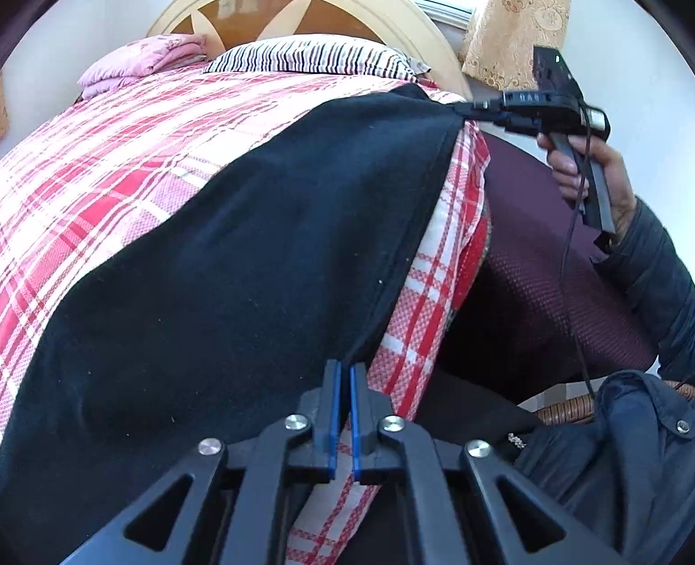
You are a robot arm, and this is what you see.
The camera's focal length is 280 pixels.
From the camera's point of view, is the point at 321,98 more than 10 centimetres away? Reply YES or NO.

YES

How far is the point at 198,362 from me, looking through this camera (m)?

0.100 metres

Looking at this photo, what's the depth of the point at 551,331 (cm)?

17.8 centimetres

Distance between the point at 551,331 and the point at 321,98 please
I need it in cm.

37.7 centimetres

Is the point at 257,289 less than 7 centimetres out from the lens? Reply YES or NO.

NO

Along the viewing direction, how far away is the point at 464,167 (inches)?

8.3 inches

